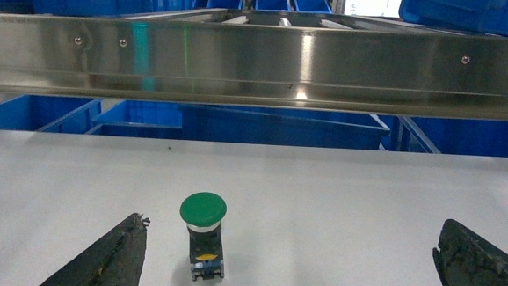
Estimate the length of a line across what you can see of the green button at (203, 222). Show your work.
True size ≈ 7.9 cm
Opposite edges: (201, 192), (209, 278)
Size in pixels = √((209 - 201)² + (278 - 192)²) = 86 px
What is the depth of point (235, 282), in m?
0.315
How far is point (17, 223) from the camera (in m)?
0.370
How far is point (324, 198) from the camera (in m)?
0.427
